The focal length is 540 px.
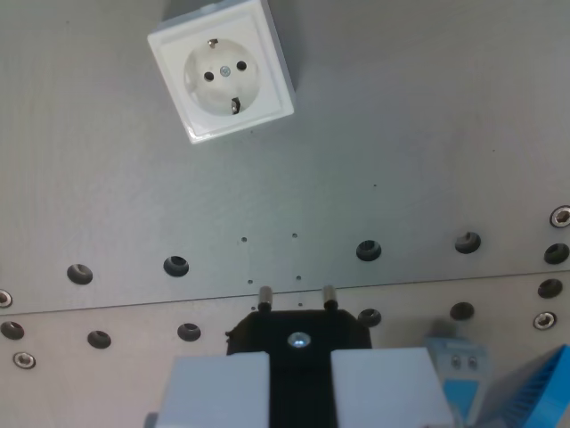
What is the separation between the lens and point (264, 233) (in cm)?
38.2

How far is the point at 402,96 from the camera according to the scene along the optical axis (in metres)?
0.34

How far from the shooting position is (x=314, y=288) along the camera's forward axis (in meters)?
0.41

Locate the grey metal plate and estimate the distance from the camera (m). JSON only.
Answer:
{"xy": [401, 134], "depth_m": 0.351}

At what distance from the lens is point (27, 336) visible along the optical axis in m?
0.42

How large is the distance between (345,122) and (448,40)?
3.03 inches

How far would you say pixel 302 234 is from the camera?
38.3 cm

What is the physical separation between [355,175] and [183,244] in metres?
0.13

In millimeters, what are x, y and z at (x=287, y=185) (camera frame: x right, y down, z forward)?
(1, -27, 365)

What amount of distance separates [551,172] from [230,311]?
9.75 inches

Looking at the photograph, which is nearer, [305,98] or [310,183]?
[305,98]

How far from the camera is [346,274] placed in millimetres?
400

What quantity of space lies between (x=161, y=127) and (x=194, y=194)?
50 millimetres

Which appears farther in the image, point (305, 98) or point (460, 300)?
point (460, 300)

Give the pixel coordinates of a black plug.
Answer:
(299, 336)

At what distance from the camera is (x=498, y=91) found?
0.34 metres

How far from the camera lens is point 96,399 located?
45.3 cm

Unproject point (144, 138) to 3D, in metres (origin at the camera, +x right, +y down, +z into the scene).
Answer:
(-0.091, -0.056, 0.348)
